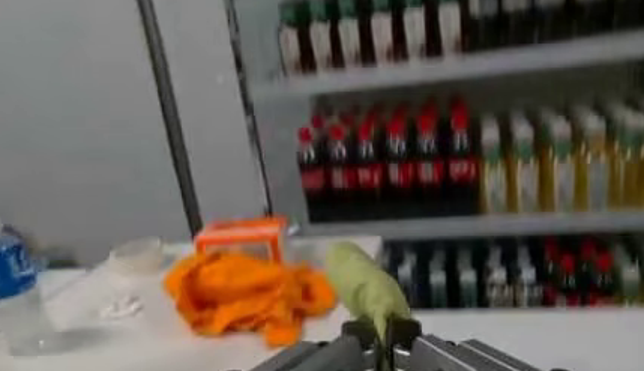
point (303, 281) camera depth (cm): 76.5
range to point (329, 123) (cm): 124.7
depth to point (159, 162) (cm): 195.5
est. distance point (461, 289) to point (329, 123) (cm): 51.7
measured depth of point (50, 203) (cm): 214.5
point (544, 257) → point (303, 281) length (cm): 69.5
